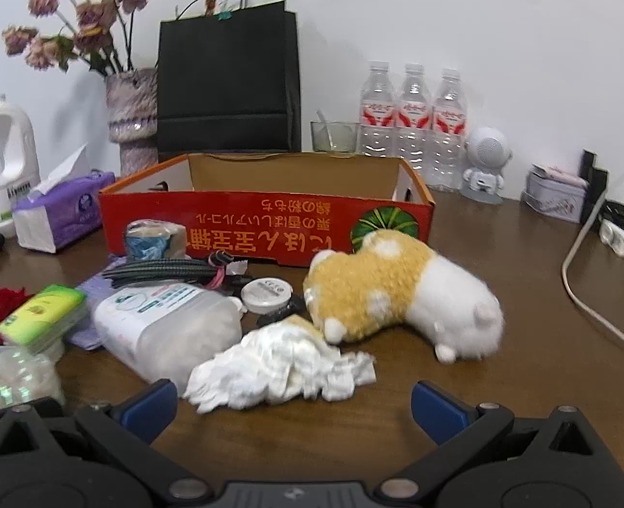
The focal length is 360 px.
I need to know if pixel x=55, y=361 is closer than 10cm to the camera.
no

